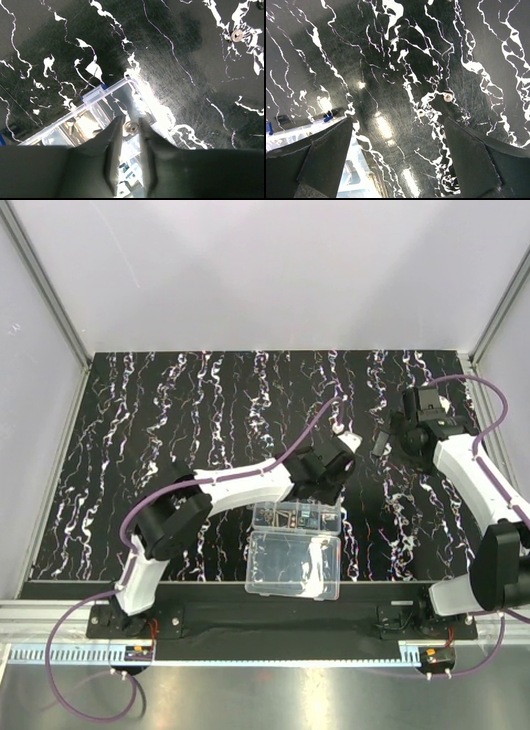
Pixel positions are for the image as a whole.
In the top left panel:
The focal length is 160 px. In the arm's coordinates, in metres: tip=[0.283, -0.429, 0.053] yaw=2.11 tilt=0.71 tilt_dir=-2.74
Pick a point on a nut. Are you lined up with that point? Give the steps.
Nut: at (131, 128)
Where the gripper would land if it went straight down: (126, 111)
Offset right in the image ≈ 0.006 m
Offset up in the image ≈ -0.020 m
Image right, in the arm's axes = (cos(yaw), sin(yaw)) = (cos(2.11), sin(2.11)) = (-0.513, 0.858)
Image up, in the arm's axes = (-sin(yaw), cos(yaw)) = (-0.858, -0.513)
Move = offset right · image right + offset up · image up = 0.006 · (-0.513, 0.858) + (-0.020) · (-0.858, -0.513) = (0.014, 0.015) m
Goal = tip + move = (0.283, -0.429) + (0.014, 0.015) = (0.297, -0.414) m
Distance to move = √(0.014² + 0.015²) = 0.021 m
Lined up (within 0.02 m)? 0.021 ≥ 0.02, so no
